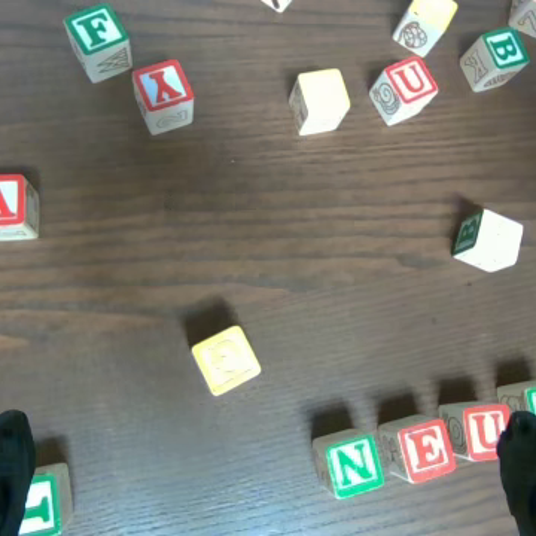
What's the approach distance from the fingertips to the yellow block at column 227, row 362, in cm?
14.8
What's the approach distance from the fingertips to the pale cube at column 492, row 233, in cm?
22.2
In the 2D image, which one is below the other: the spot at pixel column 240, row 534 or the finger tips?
the spot at pixel column 240, row 534
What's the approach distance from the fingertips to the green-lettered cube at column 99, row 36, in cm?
25.9
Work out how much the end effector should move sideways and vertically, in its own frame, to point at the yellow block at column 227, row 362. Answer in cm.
left: 1.9, then down: 9.4
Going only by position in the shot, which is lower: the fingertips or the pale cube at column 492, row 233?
the fingertips
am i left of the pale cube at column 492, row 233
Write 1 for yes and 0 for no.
1
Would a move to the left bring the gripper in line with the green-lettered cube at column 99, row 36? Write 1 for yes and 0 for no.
1
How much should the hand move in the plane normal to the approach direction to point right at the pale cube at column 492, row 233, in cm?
right: 15.0, then down: 4.6
